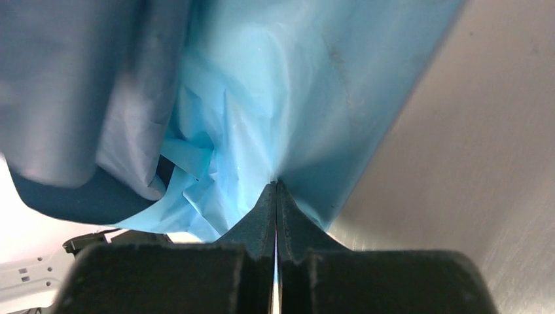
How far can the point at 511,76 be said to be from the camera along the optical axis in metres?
0.064

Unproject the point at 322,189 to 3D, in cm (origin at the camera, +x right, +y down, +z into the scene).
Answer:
(1.8, 1.4, 12.2)

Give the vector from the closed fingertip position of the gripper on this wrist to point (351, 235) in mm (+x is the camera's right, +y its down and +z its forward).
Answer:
(33, 17, -27)

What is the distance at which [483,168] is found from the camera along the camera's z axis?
0.076 meters

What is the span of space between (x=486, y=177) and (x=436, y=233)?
0.086ft

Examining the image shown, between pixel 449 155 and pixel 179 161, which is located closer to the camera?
pixel 449 155

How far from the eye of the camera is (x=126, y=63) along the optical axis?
123 millimetres

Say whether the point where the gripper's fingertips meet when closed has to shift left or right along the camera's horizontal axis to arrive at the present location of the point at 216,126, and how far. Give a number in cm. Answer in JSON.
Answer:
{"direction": "left", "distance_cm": 3.4}

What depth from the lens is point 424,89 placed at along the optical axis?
0.078m

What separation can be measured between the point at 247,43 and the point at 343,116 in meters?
0.054

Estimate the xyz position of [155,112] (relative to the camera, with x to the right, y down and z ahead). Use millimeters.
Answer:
(-61, -22, 137)

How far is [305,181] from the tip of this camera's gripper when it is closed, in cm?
2.7

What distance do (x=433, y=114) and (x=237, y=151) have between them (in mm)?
99

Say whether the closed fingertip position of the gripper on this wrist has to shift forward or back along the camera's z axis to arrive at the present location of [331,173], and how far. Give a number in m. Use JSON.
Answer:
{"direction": "back", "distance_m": 0.034}

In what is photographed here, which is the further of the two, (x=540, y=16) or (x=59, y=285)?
(x=59, y=285)

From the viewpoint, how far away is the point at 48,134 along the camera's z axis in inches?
4.65

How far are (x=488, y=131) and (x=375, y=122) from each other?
0.031m

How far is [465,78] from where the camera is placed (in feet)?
0.231

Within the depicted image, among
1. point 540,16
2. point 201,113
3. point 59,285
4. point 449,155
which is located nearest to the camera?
point 540,16

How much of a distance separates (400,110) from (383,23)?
0.084ft

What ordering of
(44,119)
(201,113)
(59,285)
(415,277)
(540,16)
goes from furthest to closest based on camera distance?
(59,285) > (201,113) > (44,119) > (540,16) > (415,277)

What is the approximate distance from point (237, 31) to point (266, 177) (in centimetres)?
7.0

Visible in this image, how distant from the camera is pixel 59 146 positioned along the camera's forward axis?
0.122 metres

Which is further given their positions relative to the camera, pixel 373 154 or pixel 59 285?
pixel 59 285

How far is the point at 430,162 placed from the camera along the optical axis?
3.36 inches

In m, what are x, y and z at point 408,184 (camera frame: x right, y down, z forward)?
(0.043, 0.009, 0.093)

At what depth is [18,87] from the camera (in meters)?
0.109
